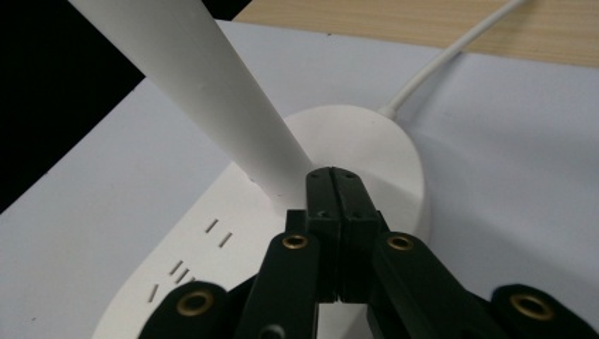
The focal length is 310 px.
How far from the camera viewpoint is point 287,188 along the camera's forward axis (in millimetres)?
101

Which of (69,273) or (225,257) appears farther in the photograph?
(69,273)

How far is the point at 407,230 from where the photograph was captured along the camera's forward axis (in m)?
0.105

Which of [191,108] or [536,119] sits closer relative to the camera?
[191,108]

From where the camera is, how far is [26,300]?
0.226 meters

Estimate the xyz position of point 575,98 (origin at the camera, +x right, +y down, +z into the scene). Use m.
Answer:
(0.123, -0.032, 0.135)

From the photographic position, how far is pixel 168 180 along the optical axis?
0.755 feet

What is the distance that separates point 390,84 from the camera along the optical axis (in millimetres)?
187

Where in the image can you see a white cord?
(452, 52)

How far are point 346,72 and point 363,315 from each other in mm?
160

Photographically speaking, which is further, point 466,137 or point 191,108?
point 466,137

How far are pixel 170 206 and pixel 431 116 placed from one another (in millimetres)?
176

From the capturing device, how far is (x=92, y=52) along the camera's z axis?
356 millimetres

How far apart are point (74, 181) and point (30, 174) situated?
0.122m

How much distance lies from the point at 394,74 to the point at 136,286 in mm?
184

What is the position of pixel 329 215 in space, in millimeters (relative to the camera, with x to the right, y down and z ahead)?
(7, 11, 74)

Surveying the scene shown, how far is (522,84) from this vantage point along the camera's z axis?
0.150 meters

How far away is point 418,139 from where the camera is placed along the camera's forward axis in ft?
0.519
